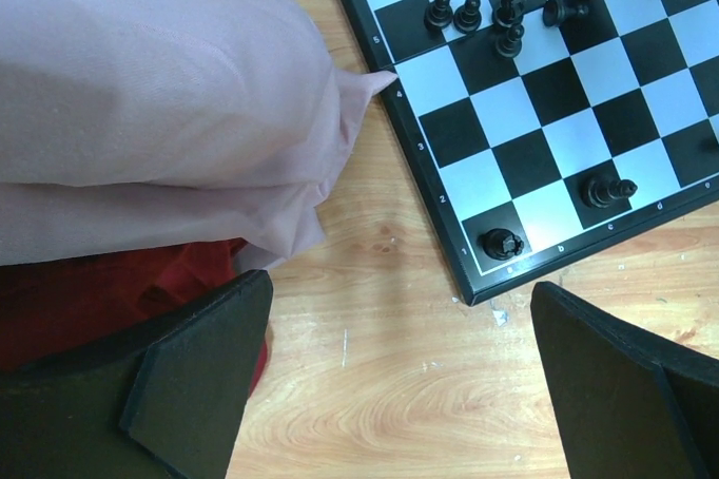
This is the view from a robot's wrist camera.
Do you need to move left to be aligned with the board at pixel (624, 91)?
=> No
Is the red cloth at pixel (28, 310) less than 20 cm away from the gripper tips or not?
=> Yes
Looking at this frame, how far are the fingertips from the black pawn at pixel (469, 10)? Tell me briefly.
=> Approximately 17.0 cm.
Looking at the gripper, is the pink cloth at pixel (155, 109) off to its left or its right? Tell me briefly.
=> Left!
